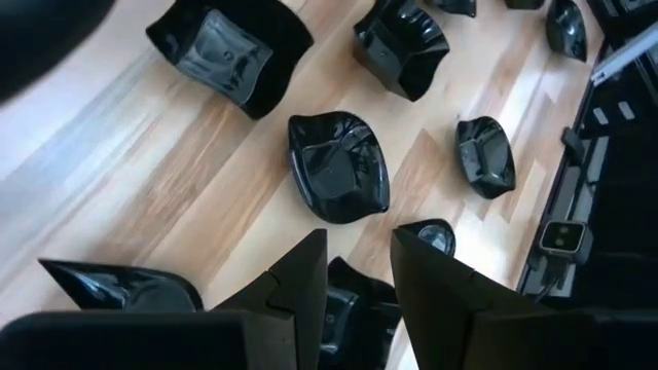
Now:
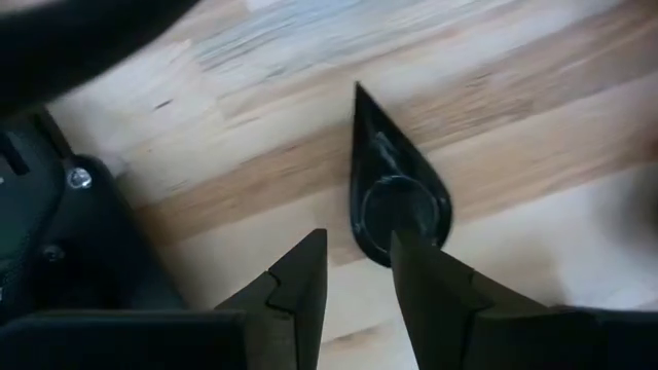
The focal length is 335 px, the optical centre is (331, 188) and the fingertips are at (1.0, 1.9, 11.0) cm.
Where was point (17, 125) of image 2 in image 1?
out of view
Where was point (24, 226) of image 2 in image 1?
out of view
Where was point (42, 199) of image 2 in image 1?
out of view
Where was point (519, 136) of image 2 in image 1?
[203, 205]
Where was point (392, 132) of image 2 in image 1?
[102, 268]
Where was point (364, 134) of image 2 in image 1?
[79, 284]
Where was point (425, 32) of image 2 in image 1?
[86, 191]
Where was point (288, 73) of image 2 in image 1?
out of view
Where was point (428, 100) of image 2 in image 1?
[122, 226]
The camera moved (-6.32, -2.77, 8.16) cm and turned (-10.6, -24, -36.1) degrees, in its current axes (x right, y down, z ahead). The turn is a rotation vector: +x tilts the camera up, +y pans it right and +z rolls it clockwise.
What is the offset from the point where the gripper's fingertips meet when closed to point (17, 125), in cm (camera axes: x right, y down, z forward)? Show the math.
Same point in image 1: out of view, so can't triangulate
Depth by eye ≈ 13.1 cm
Right of the camera = (x − centre x) × depth ÷ focal length = (17 − 331) × 13.1 ÷ 335 = -12.3 cm
Down from the camera = (y − centre y) × depth ÷ focal length = (125 − 188) × 13.1 ÷ 335 = -2.5 cm
Offset = (right, down, depth) − fingertips = (-12.3, -2.5, 13.1) − (1.0, 1.9, 11.0) = (-13.3, -4.4, 2.1) cm
Would closing now pinch that exact spot? no
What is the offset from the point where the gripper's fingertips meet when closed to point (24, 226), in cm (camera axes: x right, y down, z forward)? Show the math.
Same point in image 1: out of view, so can't triangulate
Depth by eye ≈ 13.7 cm
Right of the camera ≈ -12.8 cm
Down from the camera ≈ 1.6 cm
Offset = (right, down, depth) − fingertips = (-12.8, 1.6, 13.7) − (1.0, 1.9, 11.0) = (-13.8, -0.3, 2.7) cm
Would closing now pinch that exact spot? no
